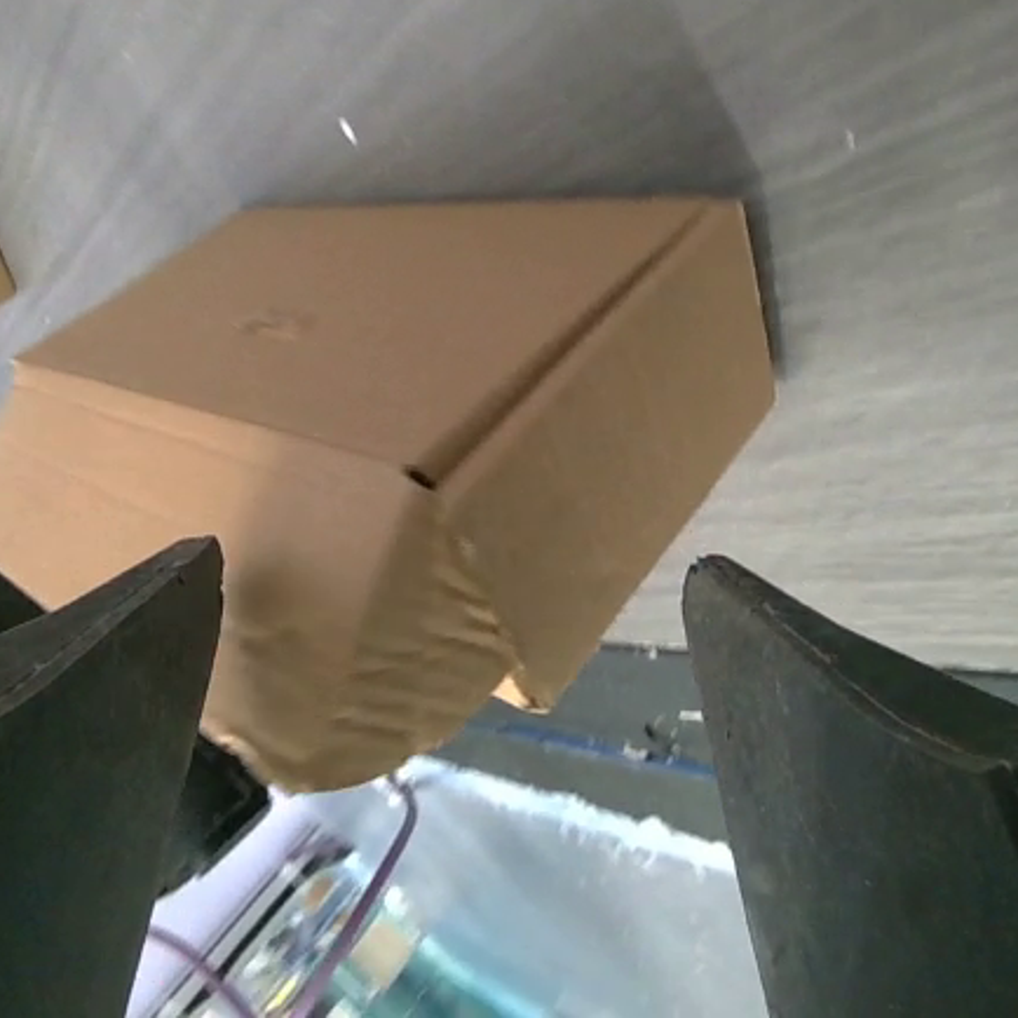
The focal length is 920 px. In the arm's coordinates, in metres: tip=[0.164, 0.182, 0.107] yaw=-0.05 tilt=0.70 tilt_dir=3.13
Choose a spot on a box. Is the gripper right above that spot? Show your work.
Box: pixel (442, 421)
Where the gripper would land: (450, 565)
Gap right in the picture ~ -0.012 m
Gap up in the picture ~ 0.017 m
Picture right, in the arm's axes = (cos(yaw), sin(yaw)) = (cos(-0.05), sin(-0.05)) = (0.999, -0.050)
Picture up, in the arm's axes = (-sin(yaw), cos(yaw)) = (0.050, 0.999)
Move = gap right * picture right + gap up * picture up = -0.012 * (0.999, -0.050) + 0.017 * (0.050, 0.999) = (-0.011, 0.018) m
New position = tip + move = (0.164, 0.182) + (-0.011, 0.018) = (0.153, 0.200) m
Distance to move = sqrt((-0.011)**2 + 0.018**2) = 0.021 m
Lined up (within 0.02 m)? 0.021 >= 0.02, so no
